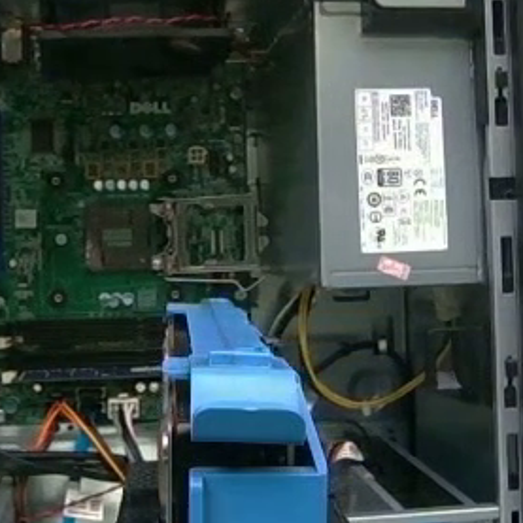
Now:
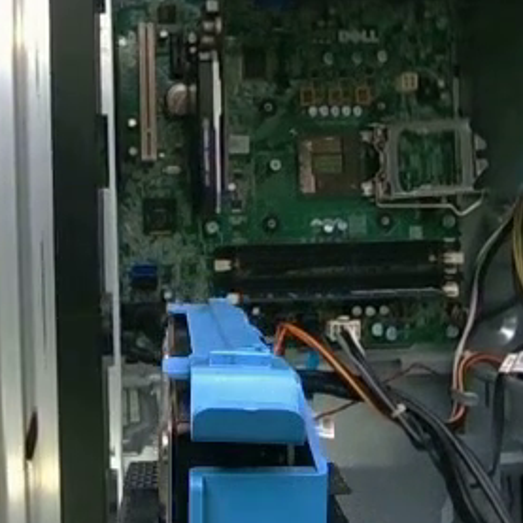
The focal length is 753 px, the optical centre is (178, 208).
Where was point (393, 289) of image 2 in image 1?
hidden
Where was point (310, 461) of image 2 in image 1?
on the gripper
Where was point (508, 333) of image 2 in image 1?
hidden
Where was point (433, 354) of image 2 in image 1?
hidden
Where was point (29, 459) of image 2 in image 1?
out of view
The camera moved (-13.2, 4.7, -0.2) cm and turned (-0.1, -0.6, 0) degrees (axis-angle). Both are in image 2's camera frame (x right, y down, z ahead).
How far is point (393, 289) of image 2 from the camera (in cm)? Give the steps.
In image 1: hidden, so can't triangulate
Estimated depth ≈ 47.6 cm
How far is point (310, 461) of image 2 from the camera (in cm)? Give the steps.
In image 1: it moves with the camera, so can't triangulate
Estimated depth ≈ 11.5 cm
